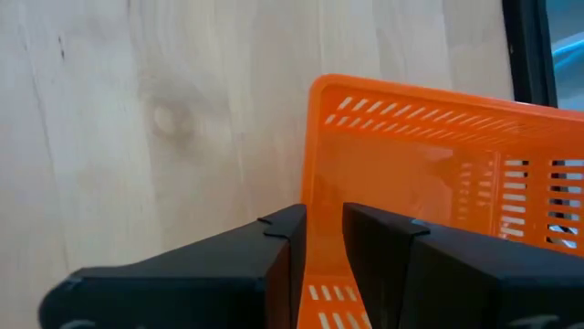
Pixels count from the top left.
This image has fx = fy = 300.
| depth at the spot at pixel 320,183 | 197mm |
| range the spot at pixel 460,188 to the spot at pixel 337,212 | 97mm |
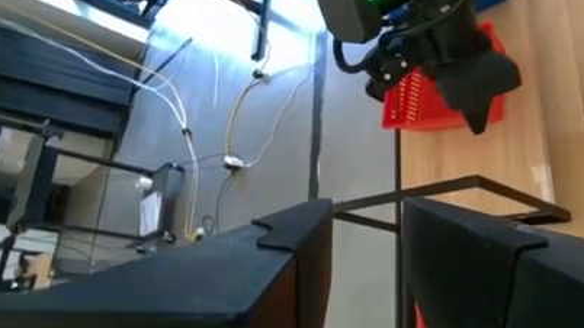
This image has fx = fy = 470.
| depth at the spot at pixel 39,156 | 2570mm |
| range the spot at pixel 494,79 to the spot at pixel 76,66 | 3898mm |
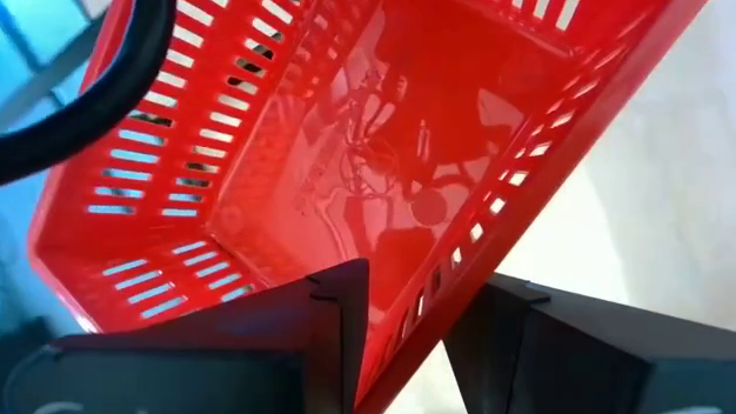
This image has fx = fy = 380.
| depth at the spot at pixel 579,178 | 311mm |
| range the spot at pixel 435,382 to the spot at pixel 678,67 | 331mm |
